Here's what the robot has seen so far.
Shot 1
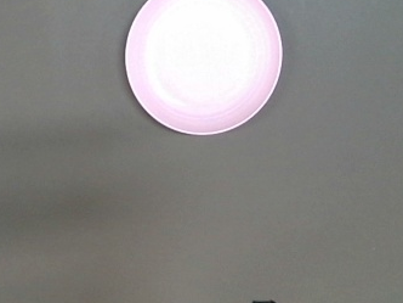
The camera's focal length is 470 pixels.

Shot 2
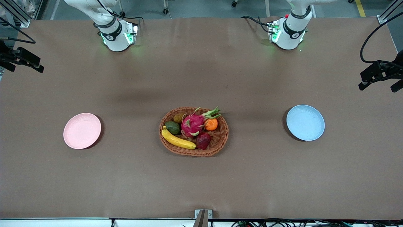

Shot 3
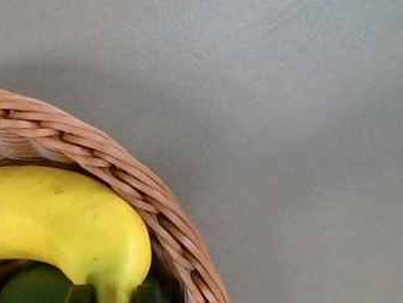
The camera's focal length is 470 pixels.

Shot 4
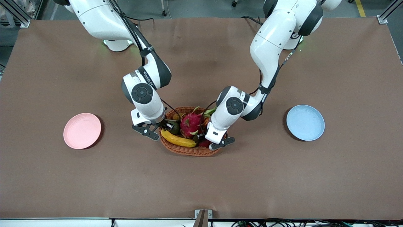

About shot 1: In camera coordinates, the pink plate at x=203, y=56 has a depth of 60.9 centimetres.
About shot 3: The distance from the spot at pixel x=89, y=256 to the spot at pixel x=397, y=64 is 19.3 centimetres.
